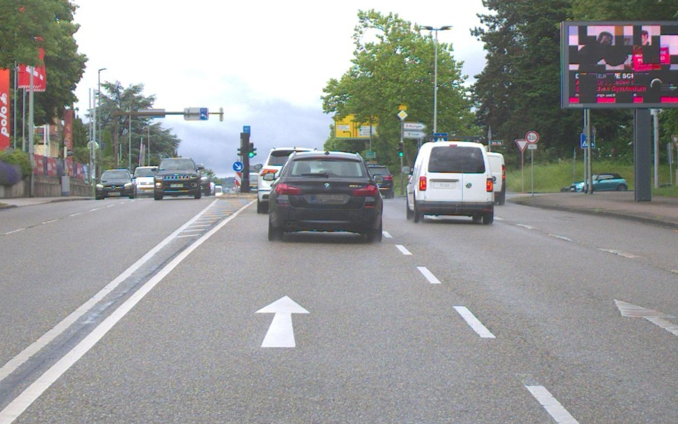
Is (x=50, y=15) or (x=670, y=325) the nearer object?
(x=670, y=325)

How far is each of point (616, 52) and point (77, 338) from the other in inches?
1865

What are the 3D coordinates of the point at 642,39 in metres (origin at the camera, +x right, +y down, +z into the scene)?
(9.73, -5.49, 60.42)

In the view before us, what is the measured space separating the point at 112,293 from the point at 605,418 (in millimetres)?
9029

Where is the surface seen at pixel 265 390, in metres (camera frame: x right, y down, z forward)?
(-0.45, 1.10, 11.72)

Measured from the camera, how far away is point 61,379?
40.2 feet

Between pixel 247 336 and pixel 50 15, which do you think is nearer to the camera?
pixel 247 336

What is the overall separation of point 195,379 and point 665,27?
49900mm

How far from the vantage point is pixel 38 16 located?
173ft

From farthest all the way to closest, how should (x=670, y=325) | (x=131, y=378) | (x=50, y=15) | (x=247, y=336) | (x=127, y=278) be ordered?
(x=50, y=15) → (x=127, y=278) → (x=670, y=325) → (x=247, y=336) → (x=131, y=378)

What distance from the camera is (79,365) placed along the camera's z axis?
42.5ft

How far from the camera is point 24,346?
1418 cm

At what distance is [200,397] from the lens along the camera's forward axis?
449 inches

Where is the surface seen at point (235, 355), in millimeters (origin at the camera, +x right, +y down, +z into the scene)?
(-744, 1031, 13625)

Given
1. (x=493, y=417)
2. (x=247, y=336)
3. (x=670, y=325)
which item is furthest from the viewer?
(x=670, y=325)

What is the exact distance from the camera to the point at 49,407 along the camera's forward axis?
11071mm

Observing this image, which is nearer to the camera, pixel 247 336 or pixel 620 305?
pixel 247 336

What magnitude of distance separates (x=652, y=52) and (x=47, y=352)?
48655mm

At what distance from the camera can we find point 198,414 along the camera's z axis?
10962 millimetres

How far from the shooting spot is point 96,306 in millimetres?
17839

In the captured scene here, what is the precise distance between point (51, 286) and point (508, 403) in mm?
9589

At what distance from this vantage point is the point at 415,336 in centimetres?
1521

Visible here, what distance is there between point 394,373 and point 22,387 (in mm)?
2531
